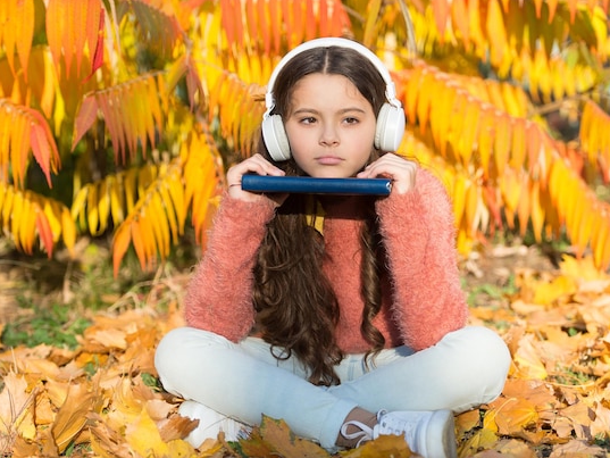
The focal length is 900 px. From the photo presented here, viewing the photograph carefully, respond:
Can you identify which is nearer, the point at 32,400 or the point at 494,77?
the point at 32,400

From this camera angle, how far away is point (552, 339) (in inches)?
118

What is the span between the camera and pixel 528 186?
3519 millimetres

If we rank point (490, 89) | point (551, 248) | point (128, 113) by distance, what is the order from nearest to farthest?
point (128, 113) < point (490, 89) < point (551, 248)

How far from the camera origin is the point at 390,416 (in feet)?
6.92

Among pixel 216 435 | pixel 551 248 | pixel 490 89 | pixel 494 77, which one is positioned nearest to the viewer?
pixel 216 435

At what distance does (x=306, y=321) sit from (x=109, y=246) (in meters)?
2.05

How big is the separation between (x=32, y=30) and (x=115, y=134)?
39 cm

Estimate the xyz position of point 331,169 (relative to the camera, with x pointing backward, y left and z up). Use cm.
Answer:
(-226, -7, 15)

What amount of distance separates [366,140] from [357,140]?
30 mm

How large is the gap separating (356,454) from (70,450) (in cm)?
74

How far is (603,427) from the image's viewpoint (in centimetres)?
221

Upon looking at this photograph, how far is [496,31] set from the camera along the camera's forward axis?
10.6 feet

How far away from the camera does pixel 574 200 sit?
3.27 m

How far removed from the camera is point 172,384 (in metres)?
2.34

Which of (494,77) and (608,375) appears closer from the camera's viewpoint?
(608,375)

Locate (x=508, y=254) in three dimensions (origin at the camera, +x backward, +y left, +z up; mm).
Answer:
(-4263, -964, -119)

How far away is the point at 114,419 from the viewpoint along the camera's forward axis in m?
2.25

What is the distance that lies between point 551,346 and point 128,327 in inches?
58.2

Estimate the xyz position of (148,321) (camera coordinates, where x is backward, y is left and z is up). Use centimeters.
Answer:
(-335, 59, -34)

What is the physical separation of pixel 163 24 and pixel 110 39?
177 mm

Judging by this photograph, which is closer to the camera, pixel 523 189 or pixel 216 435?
pixel 216 435

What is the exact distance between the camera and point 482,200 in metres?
3.53
